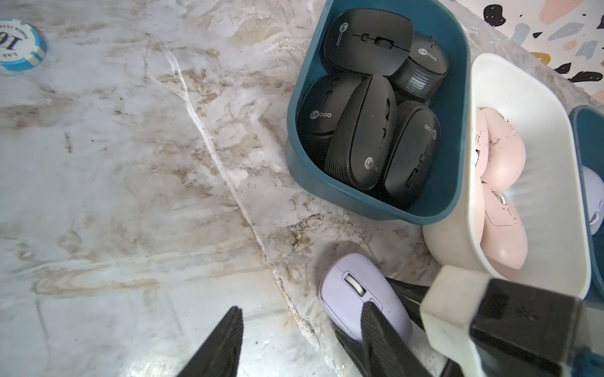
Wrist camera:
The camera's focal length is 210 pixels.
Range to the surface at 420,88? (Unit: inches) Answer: 8.6 inches.
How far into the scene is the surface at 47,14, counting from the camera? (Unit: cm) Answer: 18.5 centimeters.
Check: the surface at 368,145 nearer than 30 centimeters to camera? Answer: Yes.
